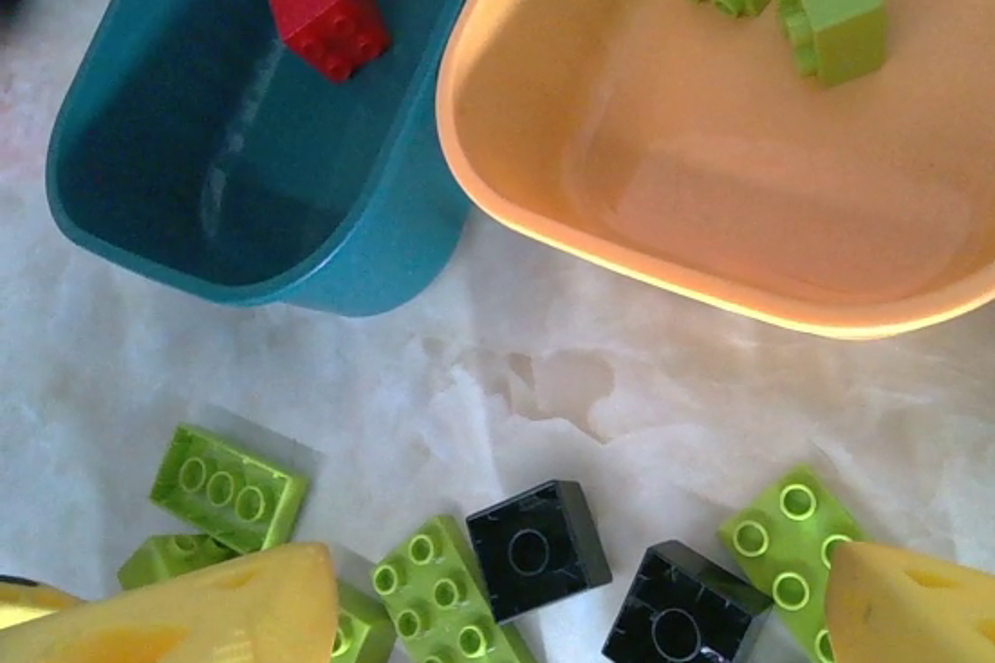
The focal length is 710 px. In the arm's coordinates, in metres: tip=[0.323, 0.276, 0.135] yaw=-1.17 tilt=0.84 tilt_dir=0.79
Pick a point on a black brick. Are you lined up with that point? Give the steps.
Black brick: pixel (685, 629)
Spot straight below the gripper: (740, 556)
Offset right in the picture ≈ -0.013 m
Offset up in the picture ≈ -0.017 m
Picture right, in the arm's axes = (cos(yaw), sin(yaw)) = (cos(-1.17), sin(-1.17)) = (0.390, -0.921)
Picture up, in the arm's axes = (-sin(yaw), cos(yaw)) = (0.921, 0.390)
Move = offset right * picture right + offset up * picture up = -0.013 * (0.390, -0.921) + (-0.017) * (0.921, 0.390) = (-0.021, 0.005) m
New position = tip + move = (0.323, 0.276) + (-0.021, 0.005) = (0.302, 0.281) m
Distance to move = sqrt((-0.021)^2 + 0.005^2) = 0.022 m
Lined up (within 0.02 m)? 0.022 >= 0.02, so no
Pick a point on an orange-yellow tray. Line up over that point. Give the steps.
Orange-yellow tray: pixel (723, 177)
Spot straight below the gripper: (740, 556)
Offset right in the picture ≈ 0.003 m
Offset up in the picture ≈ 0.116 m
Picture right, in the arm's axes = (cos(yaw), sin(yaw)) = (cos(-1.17), sin(-1.17)) = (0.390, -0.921)
Picture up, in the arm's axes = (-sin(yaw), cos(yaw)) = (0.921, 0.390)
Move = offset right * picture right + offset up * picture up = 0.003 * (0.390, -0.921) + 0.116 * (0.921, 0.390) = (0.108, 0.042) m
New position = tip + move = (0.323, 0.276) + (0.108, 0.042) = (0.431, 0.318) m
Distance to move = sqrt(0.108^2 + 0.042^2) = 0.116 m
Lined up before moving (within 0.02 m)? 0.116 >= 0.02, so no
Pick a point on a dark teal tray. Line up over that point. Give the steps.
Dark teal tray: pixel (181, 177)
Spot straight below the gripper: (740, 556)
Offset right in the picture ≈ -0.226 m
Offset up in the picture ≈ 0.154 m
Picture right, in the arm's axes = (cos(yaw), sin(yaw)) = (cos(-1.17), sin(-1.17)) = (0.390, -0.921)
Picture up, in the arm's axes = (-sin(yaw), cos(yaw)) = (0.921, 0.390)
Move = offset right * picture right + offset up * picture up = -0.226 * (0.390, -0.921) + 0.154 * (0.921, 0.390) = (0.054, 0.268) m
New position = tip + move = (0.323, 0.276) + (0.054, 0.268) = (0.377, 0.544) m
Distance to move = sqrt(0.054^2 + 0.268^2) = 0.273 m
Lined up before moving (within 0.02 m)? 0.273 >= 0.02, so no
